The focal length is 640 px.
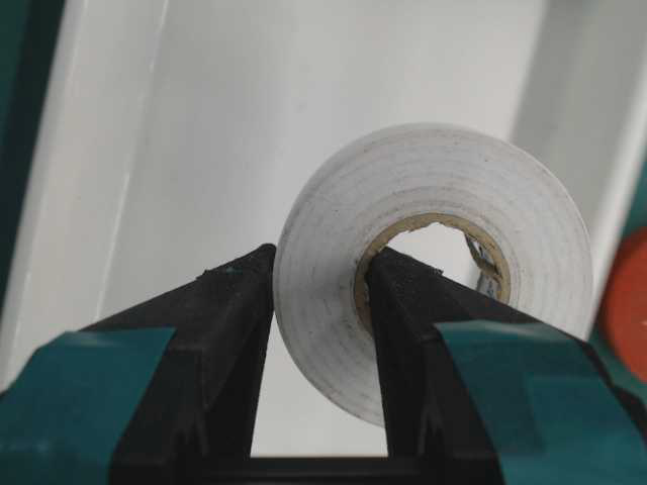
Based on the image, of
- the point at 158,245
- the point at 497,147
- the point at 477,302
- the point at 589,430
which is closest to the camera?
the point at 589,430

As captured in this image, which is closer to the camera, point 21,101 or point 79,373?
point 79,373

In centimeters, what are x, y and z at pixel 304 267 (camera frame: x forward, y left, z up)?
(14.0, 0.2, -0.7)

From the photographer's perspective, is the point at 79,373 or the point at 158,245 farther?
the point at 158,245

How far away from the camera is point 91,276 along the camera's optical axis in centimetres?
29.2

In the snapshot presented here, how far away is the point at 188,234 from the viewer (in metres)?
0.296

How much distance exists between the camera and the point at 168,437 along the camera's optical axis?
2.84 inches

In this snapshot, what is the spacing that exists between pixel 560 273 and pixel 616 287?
152mm

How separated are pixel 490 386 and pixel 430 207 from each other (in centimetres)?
6.4

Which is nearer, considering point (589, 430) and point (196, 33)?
point (589, 430)

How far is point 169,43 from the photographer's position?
0.945 feet

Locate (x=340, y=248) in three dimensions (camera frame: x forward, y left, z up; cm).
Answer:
(13.9, -0.5, -0.2)

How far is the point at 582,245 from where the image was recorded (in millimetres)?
139

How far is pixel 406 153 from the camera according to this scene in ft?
0.442

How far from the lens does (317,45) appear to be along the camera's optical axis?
0.285m

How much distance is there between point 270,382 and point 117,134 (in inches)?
5.21

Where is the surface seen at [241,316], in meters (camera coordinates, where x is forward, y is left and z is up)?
(0.119, 0.014, -0.015)

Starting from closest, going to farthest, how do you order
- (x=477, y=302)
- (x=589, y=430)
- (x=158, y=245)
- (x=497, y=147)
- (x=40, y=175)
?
(x=589, y=430) < (x=477, y=302) < (x=497, y=147) < (x=40, y=175) < (x=158, y=245)

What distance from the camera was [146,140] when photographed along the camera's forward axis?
0.293 m

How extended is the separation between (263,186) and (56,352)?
0.211m

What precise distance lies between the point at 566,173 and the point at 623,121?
3.3 cm

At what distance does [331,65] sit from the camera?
0.285 m
